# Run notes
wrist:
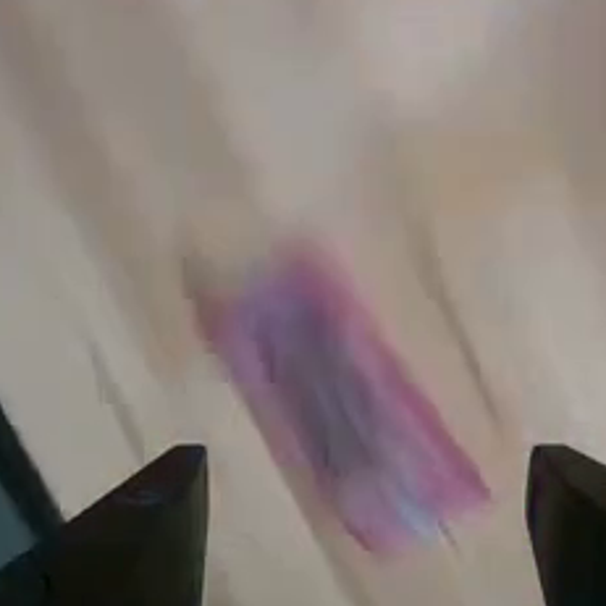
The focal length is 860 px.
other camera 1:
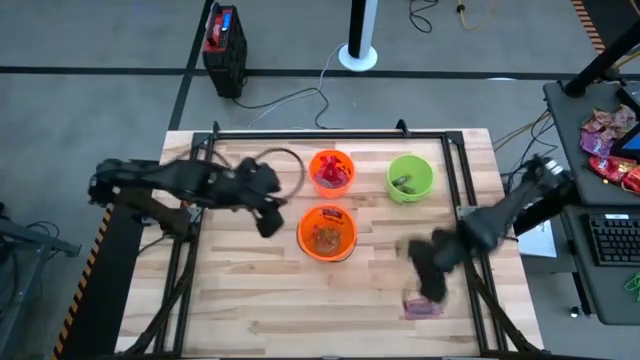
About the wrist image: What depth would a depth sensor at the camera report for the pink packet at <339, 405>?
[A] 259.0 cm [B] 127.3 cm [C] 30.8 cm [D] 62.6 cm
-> C
